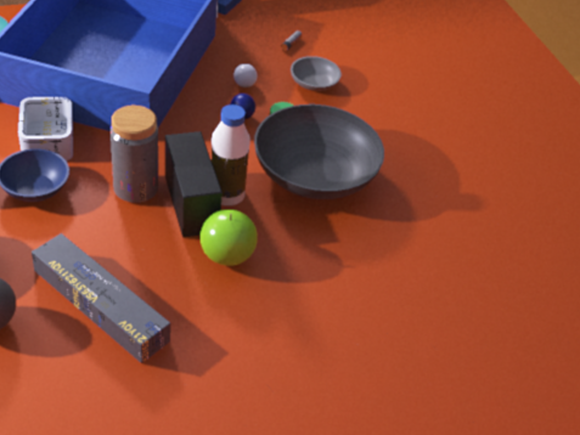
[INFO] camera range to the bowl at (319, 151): 4ft
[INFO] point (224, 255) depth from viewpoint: 4ft
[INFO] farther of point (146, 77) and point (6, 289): point (146, 77)
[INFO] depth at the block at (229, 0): 5ft
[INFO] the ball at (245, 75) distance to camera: 5ft
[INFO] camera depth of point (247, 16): 5ft
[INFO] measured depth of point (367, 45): 5ft
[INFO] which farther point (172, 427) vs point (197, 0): point (197, 0)
